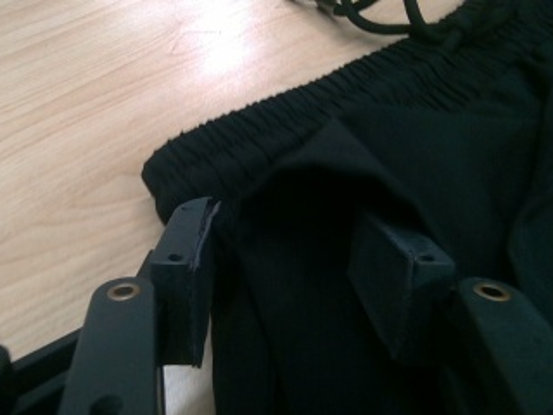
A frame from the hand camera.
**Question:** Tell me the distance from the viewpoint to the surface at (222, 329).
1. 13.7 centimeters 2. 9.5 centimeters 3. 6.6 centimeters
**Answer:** 2

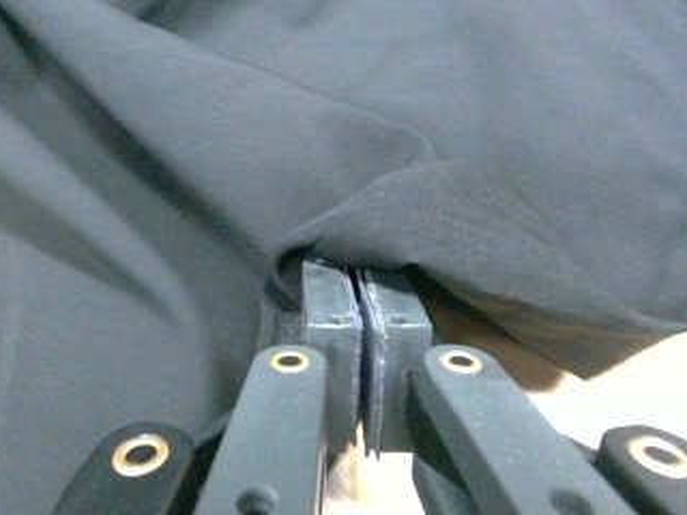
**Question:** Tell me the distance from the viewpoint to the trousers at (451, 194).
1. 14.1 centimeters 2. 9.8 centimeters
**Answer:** 2

